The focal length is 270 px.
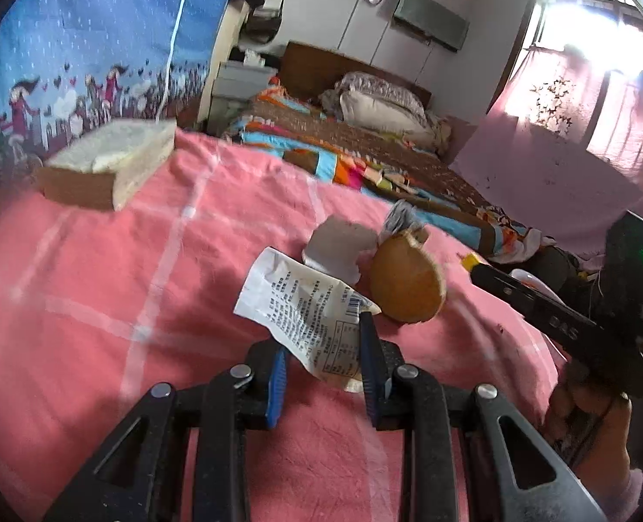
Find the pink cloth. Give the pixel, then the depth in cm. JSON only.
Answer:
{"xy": [154, 283], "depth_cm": 12.5}

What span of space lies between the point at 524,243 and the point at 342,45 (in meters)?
2.226

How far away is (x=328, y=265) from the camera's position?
163mm

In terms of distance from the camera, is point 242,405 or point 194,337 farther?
point 194,337

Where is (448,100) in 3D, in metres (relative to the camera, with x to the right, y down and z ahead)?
(1.164, -1.463, 1.902)

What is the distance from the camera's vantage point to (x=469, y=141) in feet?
5.090

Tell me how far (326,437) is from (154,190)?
0.688 ft

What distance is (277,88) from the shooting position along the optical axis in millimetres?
1675

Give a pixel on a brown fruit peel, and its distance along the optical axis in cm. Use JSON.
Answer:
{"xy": [407, 279], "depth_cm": 14.3}

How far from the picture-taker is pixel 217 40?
1.217 m

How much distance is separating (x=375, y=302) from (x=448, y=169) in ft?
5.651

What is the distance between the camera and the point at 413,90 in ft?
6.700

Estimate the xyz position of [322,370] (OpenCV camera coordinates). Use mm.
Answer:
(0, 45, 104)

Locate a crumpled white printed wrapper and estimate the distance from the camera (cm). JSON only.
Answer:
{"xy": [303, 309], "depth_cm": 11.2}

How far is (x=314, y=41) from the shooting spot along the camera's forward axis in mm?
1776

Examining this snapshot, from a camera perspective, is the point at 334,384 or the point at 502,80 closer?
the point at 334,384

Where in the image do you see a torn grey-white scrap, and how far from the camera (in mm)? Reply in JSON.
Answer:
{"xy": [338, 251], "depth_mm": 165}

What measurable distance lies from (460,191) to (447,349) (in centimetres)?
124.4

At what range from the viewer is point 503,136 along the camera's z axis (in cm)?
126.9

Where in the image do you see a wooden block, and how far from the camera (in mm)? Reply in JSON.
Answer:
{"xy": [107, 164], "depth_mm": 137}

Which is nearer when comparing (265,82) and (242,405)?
(242,405)

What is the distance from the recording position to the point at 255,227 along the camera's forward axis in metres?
0.185
